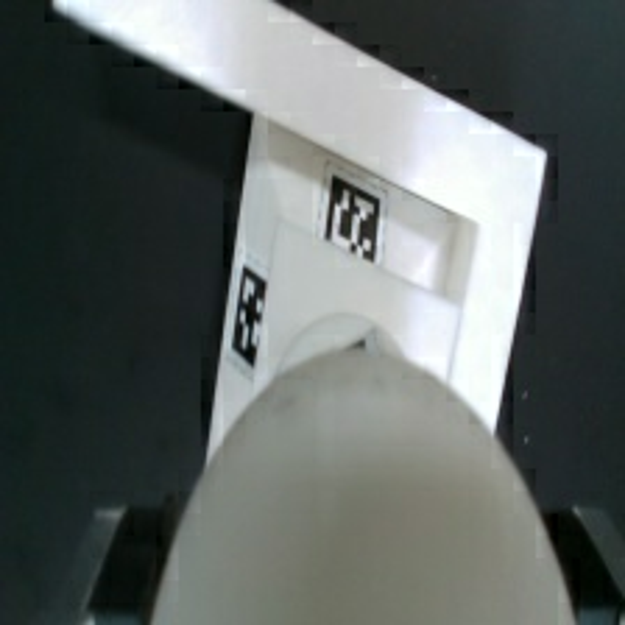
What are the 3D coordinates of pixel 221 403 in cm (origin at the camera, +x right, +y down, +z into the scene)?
(-3.9, 2.2, 18.0)

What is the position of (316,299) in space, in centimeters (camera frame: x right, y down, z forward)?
(0.0, -0.1, 12.6)

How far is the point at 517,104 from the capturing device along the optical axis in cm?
18.5

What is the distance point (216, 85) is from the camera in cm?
14.9

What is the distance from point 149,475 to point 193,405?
0.087ft

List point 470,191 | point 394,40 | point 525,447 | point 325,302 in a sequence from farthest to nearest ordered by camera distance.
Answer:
point 525,447 → point 394,40 → point 470,191 → point 325,302

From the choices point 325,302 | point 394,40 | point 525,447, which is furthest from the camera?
point 525,447

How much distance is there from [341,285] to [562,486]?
14.3 centimetres

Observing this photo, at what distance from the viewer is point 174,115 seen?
7.01 inches

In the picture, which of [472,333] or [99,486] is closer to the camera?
[472,333]

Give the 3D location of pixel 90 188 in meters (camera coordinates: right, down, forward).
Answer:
(-0.092, -0.027, 0.179)

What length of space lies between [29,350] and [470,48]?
7.72 inches

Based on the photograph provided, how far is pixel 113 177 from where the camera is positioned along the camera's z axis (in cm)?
17.9

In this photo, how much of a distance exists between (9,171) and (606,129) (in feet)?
0.81

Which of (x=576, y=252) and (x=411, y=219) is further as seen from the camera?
(x=576, y=252)

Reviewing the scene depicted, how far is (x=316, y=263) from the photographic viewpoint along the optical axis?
0.12m

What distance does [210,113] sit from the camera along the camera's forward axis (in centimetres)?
17.9

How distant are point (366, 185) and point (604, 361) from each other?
0.397 ft

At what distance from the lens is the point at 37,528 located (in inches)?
7.62

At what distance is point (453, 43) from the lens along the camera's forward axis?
0.18 m

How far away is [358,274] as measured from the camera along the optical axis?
0.412 feet

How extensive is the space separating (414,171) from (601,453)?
0.415ft

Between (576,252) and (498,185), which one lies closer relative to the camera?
(498,185)
